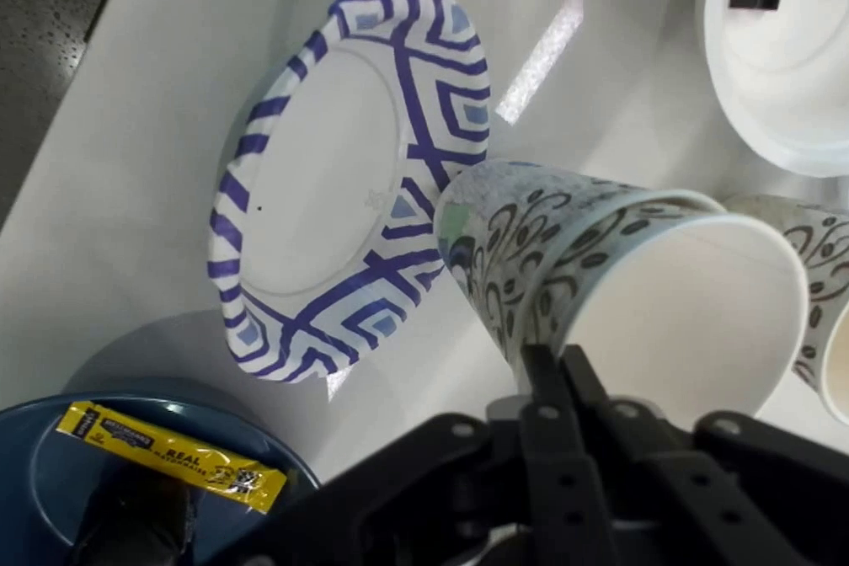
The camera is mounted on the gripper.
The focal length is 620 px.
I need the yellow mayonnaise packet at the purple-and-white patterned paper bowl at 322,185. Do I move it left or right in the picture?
right
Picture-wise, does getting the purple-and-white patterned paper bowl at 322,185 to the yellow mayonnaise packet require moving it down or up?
down
